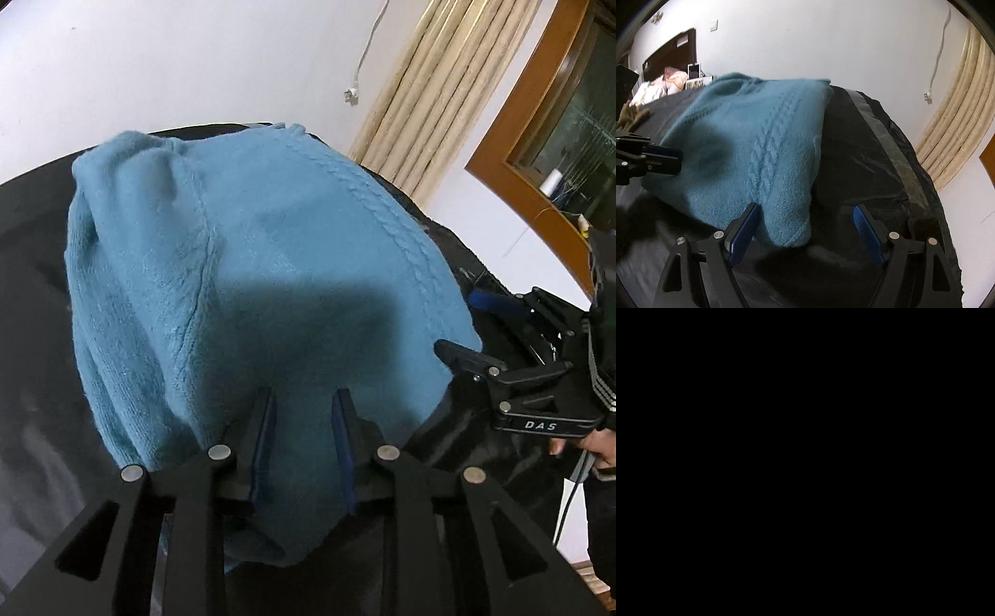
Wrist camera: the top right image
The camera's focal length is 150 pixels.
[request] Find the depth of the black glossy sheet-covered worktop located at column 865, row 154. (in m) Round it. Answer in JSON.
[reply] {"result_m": 0.22}
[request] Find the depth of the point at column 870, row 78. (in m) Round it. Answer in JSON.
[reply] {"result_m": 0.68}
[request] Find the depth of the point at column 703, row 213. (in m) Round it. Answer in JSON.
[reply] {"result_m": 0.11}
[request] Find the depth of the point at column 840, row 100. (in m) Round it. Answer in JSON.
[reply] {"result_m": 0.36}
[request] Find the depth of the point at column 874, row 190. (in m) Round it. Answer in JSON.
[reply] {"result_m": 0.18}
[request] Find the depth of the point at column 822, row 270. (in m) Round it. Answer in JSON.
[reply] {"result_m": 0.11}
